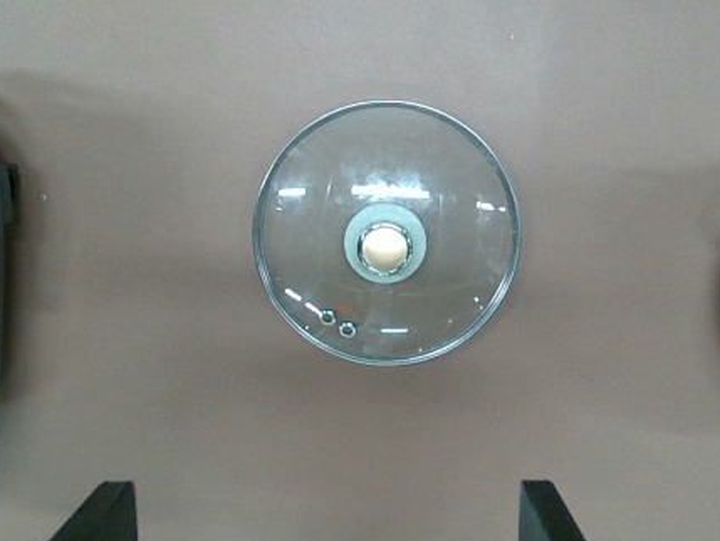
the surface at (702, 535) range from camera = 24.8 in
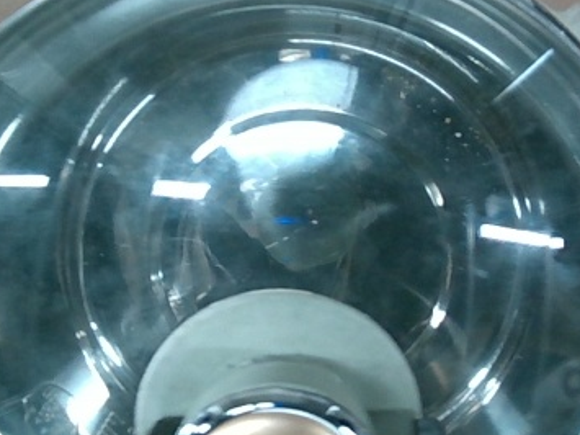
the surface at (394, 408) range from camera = 6.3 in
